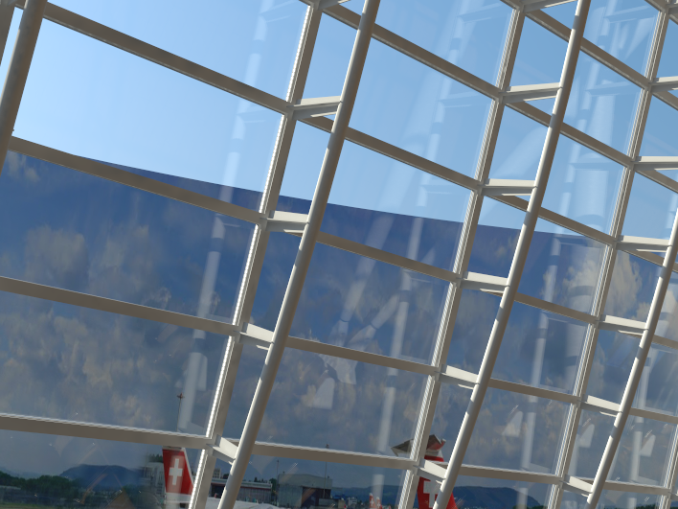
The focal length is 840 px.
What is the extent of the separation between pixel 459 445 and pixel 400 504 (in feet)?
3.69

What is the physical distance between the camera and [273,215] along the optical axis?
8225 millimetres

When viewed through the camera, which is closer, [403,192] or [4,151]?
[4,151]

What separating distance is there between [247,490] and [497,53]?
225 inches

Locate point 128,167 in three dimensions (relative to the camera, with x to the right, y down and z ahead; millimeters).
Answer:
(-1838, -758, 7543)

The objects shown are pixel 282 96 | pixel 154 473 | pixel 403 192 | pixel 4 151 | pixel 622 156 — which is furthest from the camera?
pixel 622 156

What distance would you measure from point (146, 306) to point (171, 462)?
5.01 ft

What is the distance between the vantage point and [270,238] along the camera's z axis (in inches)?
331

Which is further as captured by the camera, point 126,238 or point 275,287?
point 275,287

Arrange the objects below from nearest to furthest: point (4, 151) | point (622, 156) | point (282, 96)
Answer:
point (4, 151) < point (282, 96) < point (622, 156)

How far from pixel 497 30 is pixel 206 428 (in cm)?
563

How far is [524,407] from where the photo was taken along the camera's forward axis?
10761 mm

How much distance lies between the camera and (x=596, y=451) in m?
11.7

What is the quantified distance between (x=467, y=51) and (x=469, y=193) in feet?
5.28

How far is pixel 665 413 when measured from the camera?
12.6 meters

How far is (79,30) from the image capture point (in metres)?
7.21

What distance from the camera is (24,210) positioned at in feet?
23.2

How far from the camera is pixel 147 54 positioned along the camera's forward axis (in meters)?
7.50

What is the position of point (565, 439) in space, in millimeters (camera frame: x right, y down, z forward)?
(3093, 2522, 11293)

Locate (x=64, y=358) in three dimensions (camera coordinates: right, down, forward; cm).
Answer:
(-236, 90, 733)

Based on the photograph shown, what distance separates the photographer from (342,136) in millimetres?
7604

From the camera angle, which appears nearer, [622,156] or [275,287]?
[275,287]

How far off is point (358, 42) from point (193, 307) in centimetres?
285
